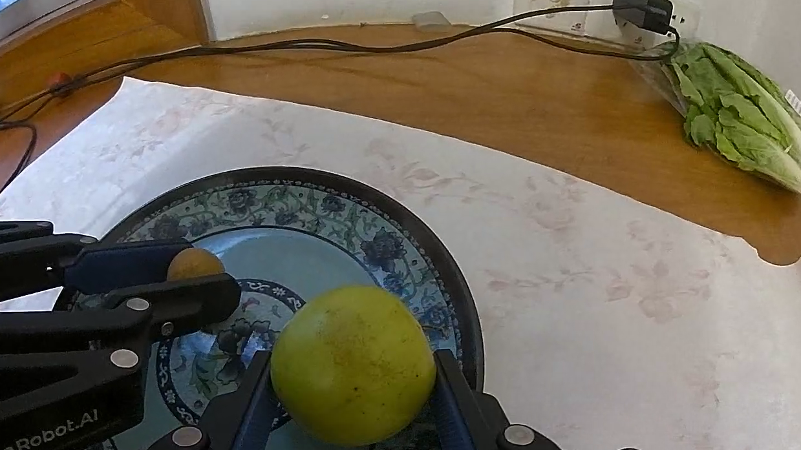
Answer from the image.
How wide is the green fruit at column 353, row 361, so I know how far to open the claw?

4.2 centimetres

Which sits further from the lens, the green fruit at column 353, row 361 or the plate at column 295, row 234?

the plate

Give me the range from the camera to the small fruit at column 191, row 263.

14.3 centimetres

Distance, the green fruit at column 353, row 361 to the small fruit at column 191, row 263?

8.3 centimetres

